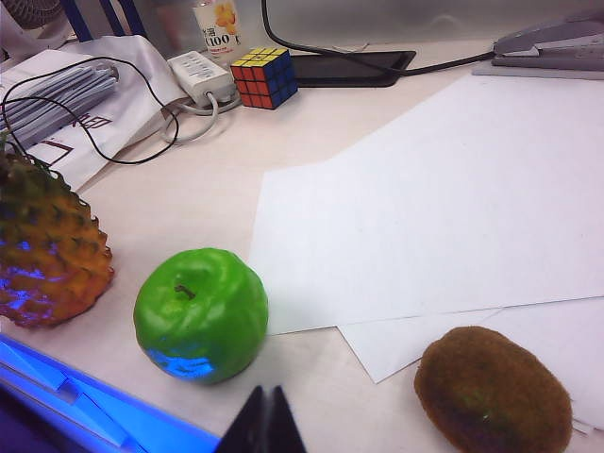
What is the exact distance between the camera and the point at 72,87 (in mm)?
596

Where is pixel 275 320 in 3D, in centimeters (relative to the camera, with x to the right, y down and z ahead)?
(-2.3, 6.7, 30.3)

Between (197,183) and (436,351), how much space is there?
1.097ft

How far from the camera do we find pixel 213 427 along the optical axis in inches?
10.01

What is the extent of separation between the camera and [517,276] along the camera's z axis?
286 mm

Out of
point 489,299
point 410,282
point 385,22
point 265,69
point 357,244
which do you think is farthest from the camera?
point 385,22

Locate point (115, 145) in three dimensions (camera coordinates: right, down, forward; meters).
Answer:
(-0.242, -0.100, 0.543)

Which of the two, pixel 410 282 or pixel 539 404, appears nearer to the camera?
pixel 539 404

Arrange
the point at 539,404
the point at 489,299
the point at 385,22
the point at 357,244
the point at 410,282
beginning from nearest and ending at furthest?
the point at 539,404 < the point at 489,299 < the point at 410,282 < the point at 357,244 < the point at 385,22

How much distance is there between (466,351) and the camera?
0.665 ft

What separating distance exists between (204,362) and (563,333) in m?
0.207

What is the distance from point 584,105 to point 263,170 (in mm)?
327

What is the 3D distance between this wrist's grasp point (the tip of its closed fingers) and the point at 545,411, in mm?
142

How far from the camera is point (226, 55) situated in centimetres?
68.4

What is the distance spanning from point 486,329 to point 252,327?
127mm

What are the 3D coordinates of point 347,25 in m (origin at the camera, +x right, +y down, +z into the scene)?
(0.064, -0.316, 0.683)

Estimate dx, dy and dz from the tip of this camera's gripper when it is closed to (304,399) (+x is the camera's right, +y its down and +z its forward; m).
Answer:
(0.007, 0.066, 0.159)

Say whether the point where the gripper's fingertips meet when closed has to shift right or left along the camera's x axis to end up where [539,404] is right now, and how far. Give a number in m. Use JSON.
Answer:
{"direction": "right", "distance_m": 0.106}

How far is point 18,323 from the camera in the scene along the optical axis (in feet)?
1.090

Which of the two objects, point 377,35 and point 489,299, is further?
point 377,35

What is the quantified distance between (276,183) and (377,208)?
0.117 metres

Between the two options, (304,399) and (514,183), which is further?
(514,183)

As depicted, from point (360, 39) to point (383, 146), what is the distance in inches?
12.87

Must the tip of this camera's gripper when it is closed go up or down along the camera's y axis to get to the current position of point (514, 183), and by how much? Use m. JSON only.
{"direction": "up", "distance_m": 0.072}

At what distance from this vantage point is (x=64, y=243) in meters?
0.314

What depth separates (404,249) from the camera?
0.327 m

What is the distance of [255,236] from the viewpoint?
37.8 cm
